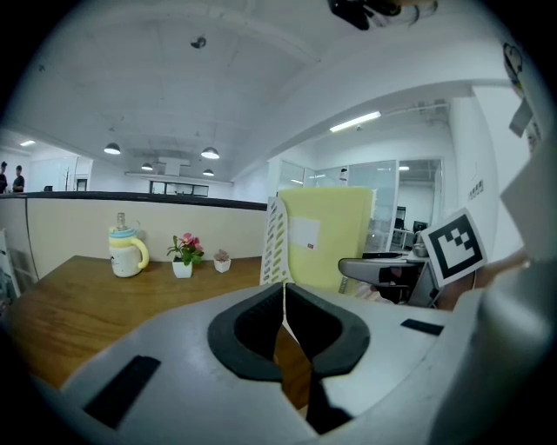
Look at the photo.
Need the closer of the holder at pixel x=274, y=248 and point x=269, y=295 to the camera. point x=269, y=295
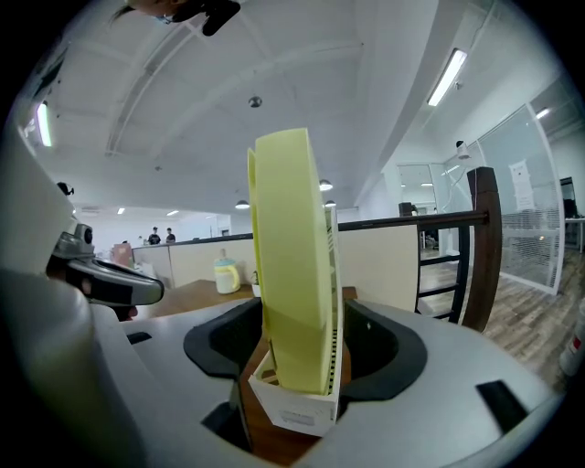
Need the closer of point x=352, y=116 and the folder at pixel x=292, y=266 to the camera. the folder at pixel x=292, y=266
